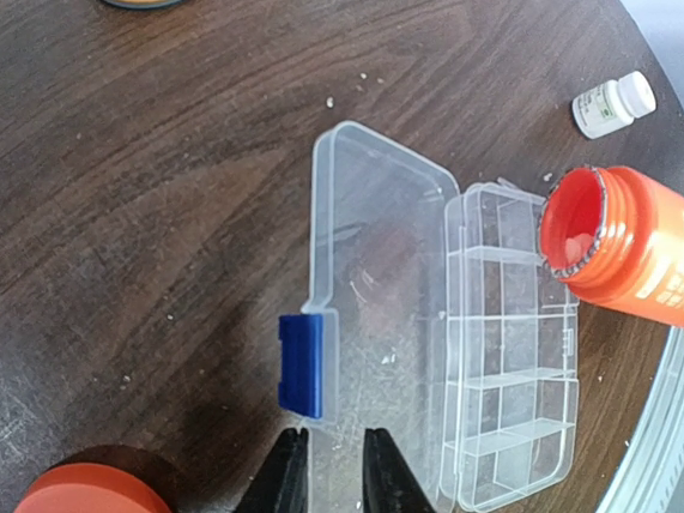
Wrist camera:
**Question:** Which side of the blue latch is the orange cap at pixel x=85, y=488 on in the image, left or right?
[A] right
[B] left
**Answer:** B

**Question:** Regarding the picture, is the small white bottle down or up from the blue latch?
[A] down
[B] up
**Answer:** B

**Question:** Horizontally in the photo, is the path from the orange cap at pixel x=85, y=488 to the small white bottle to the right or to the left?
[A] left
[B] right
**Answer:** B

**Question:** Ignoring horizontal offset, is the orange cap at pixel x=85, y=488 down or up from the small white bottle in the frame?
[A] up
[B] down
**Answer:** B

**Question:** With the camera as the reference point, is the orange cap at pixel x=85, y=488 farther or closer than the small white bottle?
[A] closer
[B] farther
**Answer:** A

